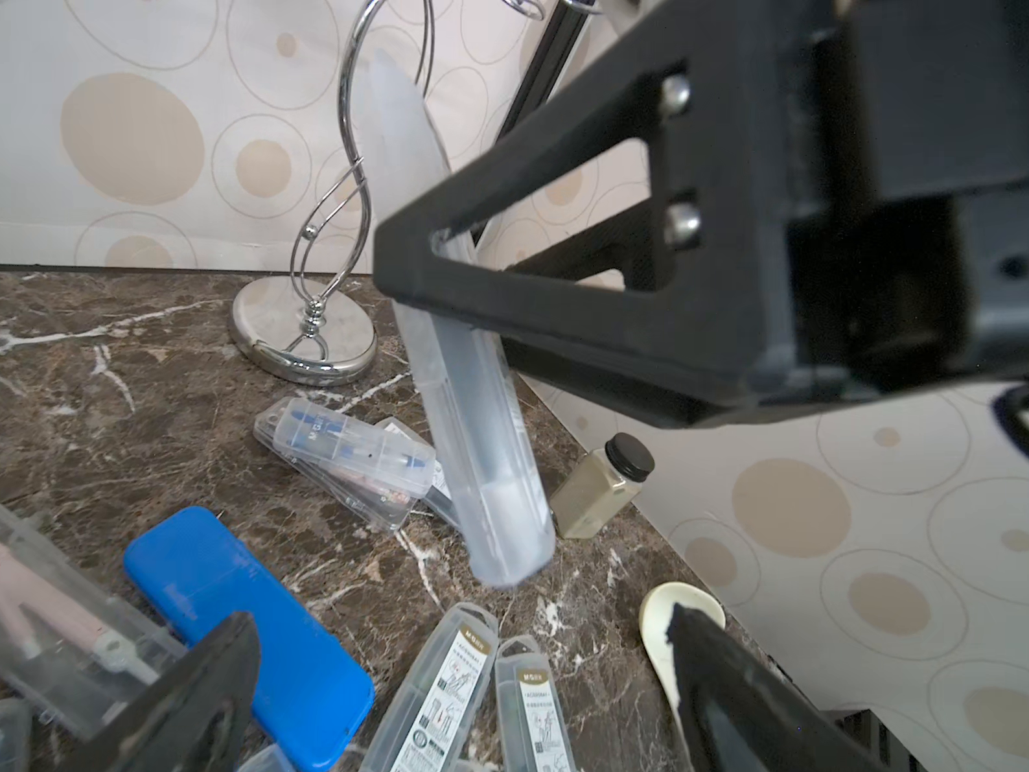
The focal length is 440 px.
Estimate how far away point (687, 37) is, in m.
0.069
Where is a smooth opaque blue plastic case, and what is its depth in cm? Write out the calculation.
Location: (192, 568)
Edges: (159, 524), (349, 741)
Size in the image = √((349 − 159)² + (741 − 524)²) = 288 px
Physical size ≈ 15.6 cm
Distance = focal length × physical size ÷ size in the image = 440 × 15.6 ÷ 288 = 23.8 cm
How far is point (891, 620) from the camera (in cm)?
42.9
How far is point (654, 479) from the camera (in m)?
0.570
